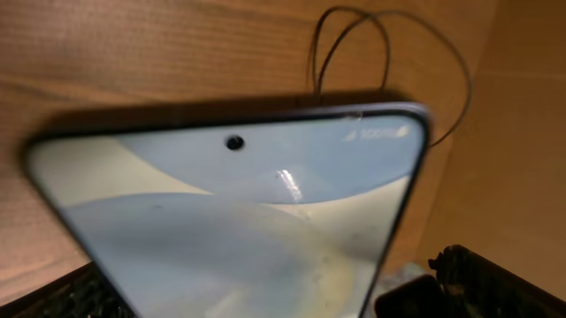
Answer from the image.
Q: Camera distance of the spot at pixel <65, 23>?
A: 22.2 centimetres.
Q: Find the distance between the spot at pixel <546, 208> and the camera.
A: 68.0 centimetres.
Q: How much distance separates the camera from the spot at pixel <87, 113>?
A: 24.8 centimetres.
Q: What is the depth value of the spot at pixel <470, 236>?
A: 80.5 centimetres.
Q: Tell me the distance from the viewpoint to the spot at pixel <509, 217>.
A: 73.5 centimetres.
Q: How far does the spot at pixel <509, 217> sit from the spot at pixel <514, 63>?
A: 39.7 centimetres.
